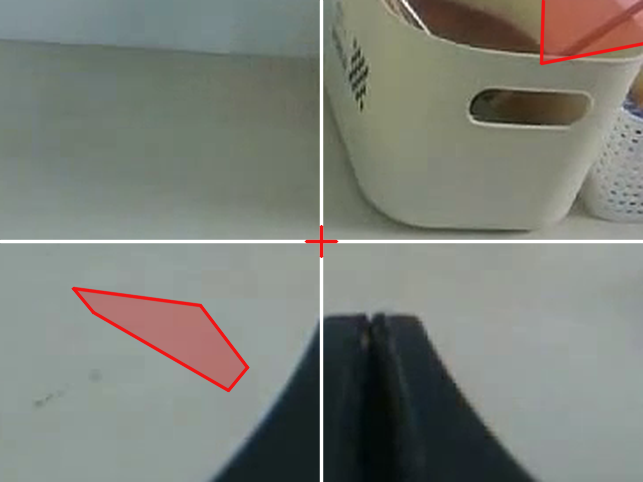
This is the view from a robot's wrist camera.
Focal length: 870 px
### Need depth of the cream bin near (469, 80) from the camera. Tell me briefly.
The depth is 486 millimeters.

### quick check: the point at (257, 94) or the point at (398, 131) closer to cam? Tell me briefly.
The closer one is the point at (398, 131).

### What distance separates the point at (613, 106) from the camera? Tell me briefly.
It's 526 millimeters away.

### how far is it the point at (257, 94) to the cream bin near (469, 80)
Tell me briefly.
About 229 millimeters.

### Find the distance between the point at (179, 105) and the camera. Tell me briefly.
Close to 642 millimeters.

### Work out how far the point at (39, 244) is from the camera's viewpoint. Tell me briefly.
The depth is 506 millimeters.

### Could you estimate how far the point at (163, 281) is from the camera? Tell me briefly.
I'd estimate 497 millimeters.

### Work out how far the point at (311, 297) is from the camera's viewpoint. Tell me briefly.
It's 506 millimeters away.

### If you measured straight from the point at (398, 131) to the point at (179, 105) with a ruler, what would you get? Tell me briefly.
Straight line: 193 millimeters.

